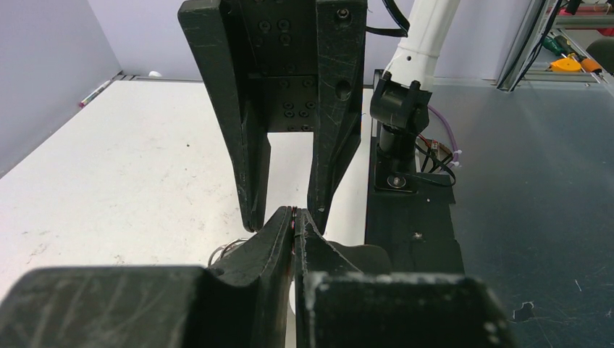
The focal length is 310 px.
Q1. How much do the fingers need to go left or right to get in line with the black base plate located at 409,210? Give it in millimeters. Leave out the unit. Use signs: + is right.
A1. 165

